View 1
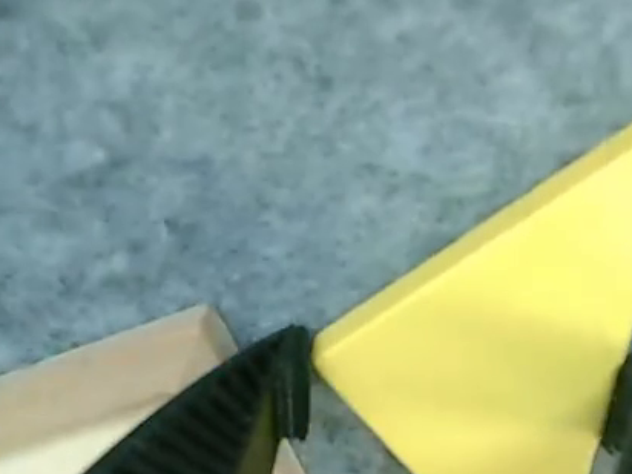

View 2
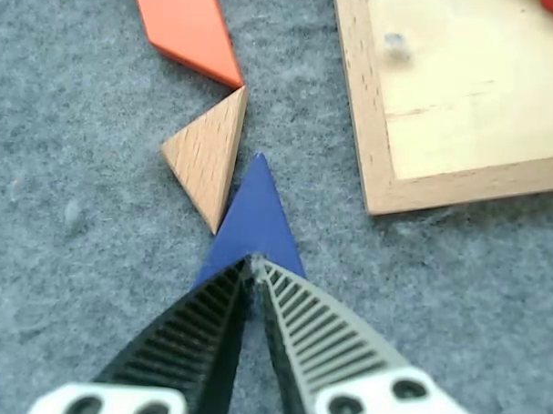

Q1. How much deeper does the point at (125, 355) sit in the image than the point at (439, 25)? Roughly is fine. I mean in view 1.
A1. 2 cm.

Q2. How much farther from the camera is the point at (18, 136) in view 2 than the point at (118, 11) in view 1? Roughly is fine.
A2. 5 cm.

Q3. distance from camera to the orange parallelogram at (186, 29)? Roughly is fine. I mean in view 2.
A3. 13 cm.

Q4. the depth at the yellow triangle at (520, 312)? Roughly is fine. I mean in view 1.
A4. 11 cm.

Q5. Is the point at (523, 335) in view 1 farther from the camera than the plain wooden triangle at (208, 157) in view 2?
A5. No.

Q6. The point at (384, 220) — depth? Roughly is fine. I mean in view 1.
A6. 11 cm.

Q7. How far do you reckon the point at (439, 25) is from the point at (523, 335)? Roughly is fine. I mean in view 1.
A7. 5 cm.

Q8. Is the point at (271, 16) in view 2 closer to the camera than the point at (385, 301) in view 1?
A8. No.

